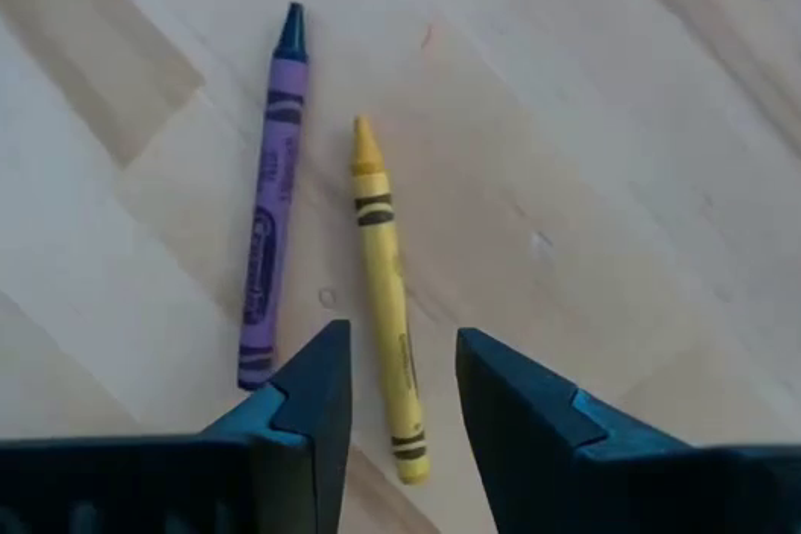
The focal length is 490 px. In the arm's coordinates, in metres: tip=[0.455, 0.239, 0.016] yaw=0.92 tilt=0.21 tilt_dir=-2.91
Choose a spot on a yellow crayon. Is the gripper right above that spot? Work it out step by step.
Yellow crayon: at (383, 297)
Spot straight below the gripper: (419, 321)
Gap right in the picture: about -0.009 m
Gap up in the picture: about 0.008 m
Picture right, in the arm's axes = (cos(yaw), sin(yaw)) = (cos(0.92), sin(0.92)) = (0.606, 0.796)
Picture up, in the arm's axes = (-sin(yaw), cos(yaw)) = (-0.796, 0.606)
Move = gap right * picture right + gap up * picture up = -0.009 * (0.606, 0.796) + 0.008 * (-0.796, 0.606) = (-0.012, -0.002) m
New position = tip + move = (0.455, 0.239) + (-0.012, -0.002) = (0.443, 0.237) m
Length of the move = sqrt((-0.012)^2 + (-0.002)^2) = 0.012 m
Lined up (within 0.02 m)? 0.012 < 0.02, so yes
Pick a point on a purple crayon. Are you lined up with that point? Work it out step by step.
Purple crayon: at (266, 201)
Spot straight below the gripper: (419, 321)
Gap right in the picture: about -0.037 m
Gap up in the picture: about 0.030 m
Picture right, in the arm's axes = (cos(yaw), sin(yaw)) = (cos(0.92), sin(0.92)) = (0.606, 0.796)
Picture up, in the arm's axes = (-sin(yaw), cos(yaw)) = (-0.796, 0.606)
Move = gap right * picture right + gap up * picture up = -0.037 * (0.606, 0.796) + 0.030 * (-0.796, 0.606) = (-0.046, -0.011) m
New position = tip + move = (0.455, 0.239) + (-0.046, -0.011) = (0.409, 0.228) m
Length of the move = sqrt((-0.046)^2 + (-0.011)^2) = 0.047 m
Lined up (within 0.02 m)? 0.047 >= 0.02, so no
